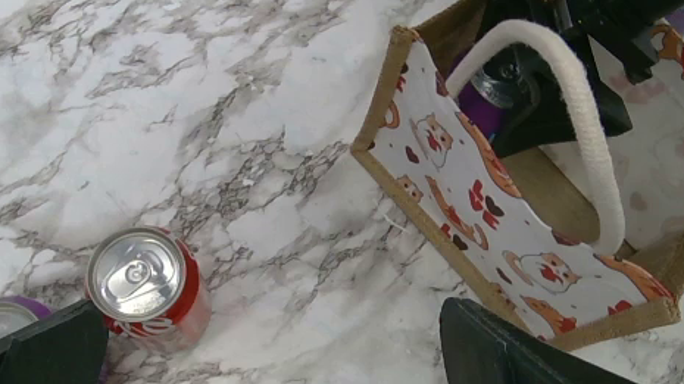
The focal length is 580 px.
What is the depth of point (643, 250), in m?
0.42
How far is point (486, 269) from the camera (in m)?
0.40
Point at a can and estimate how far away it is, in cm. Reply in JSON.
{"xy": [144, 283], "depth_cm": 31.2}
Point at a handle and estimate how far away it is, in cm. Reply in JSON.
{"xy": [511, 33], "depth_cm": 25.5}
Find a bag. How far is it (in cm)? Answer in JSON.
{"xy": [515, 228], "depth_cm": 33.0}
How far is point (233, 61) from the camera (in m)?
0.49
